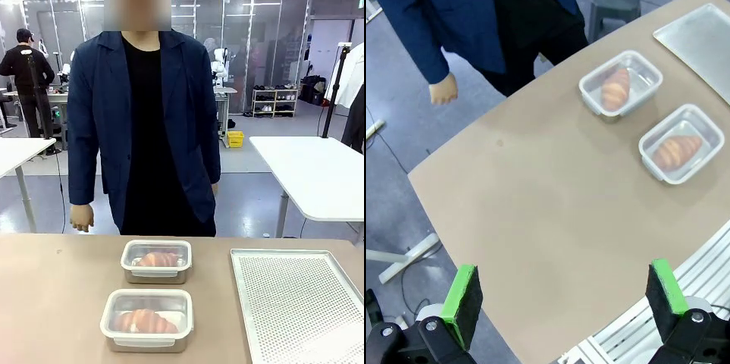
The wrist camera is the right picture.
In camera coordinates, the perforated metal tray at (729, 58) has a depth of 0.732 metres.
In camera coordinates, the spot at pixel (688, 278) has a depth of 0.714 metres.
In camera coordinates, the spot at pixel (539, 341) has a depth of 0.603 metres.
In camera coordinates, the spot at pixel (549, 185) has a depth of 0.700 metres.
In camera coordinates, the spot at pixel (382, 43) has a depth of 2.272 metres.
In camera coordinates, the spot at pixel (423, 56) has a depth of 0.688 metres.
